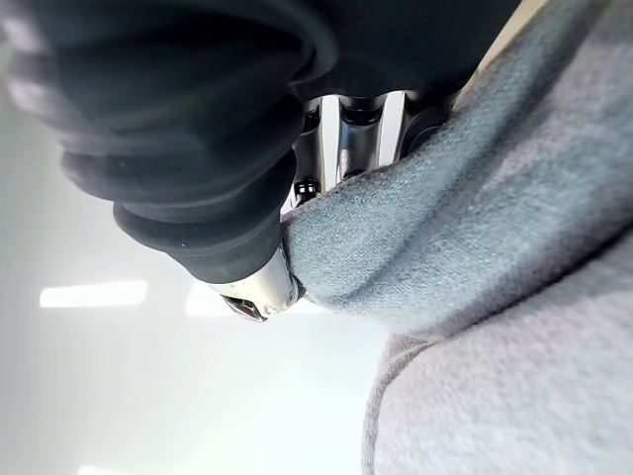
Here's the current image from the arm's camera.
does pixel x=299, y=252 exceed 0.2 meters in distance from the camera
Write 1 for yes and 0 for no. 0
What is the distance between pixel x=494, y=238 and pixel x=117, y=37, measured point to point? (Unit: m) 0.081
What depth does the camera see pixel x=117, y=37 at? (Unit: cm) 3.7
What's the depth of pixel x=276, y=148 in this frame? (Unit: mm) 59
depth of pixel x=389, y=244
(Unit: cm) 7.1
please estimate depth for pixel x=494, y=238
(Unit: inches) 2.8
